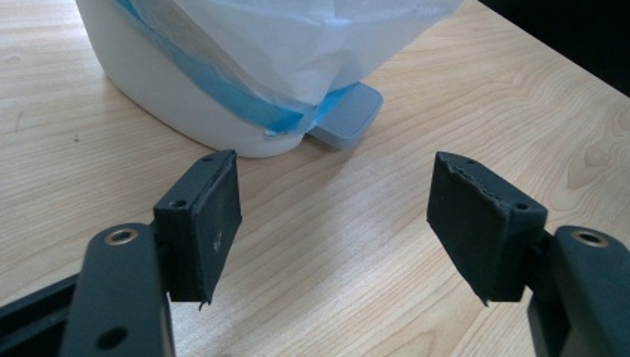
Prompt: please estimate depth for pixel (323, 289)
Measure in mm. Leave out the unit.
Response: 179

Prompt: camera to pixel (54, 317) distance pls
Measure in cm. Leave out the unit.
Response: 6.4

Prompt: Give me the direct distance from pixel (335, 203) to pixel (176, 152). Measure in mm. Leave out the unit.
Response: 110

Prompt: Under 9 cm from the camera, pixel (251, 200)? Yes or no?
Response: no

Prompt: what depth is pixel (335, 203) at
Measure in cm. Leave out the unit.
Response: 21.7

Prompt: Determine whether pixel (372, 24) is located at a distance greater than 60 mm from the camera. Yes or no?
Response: yes

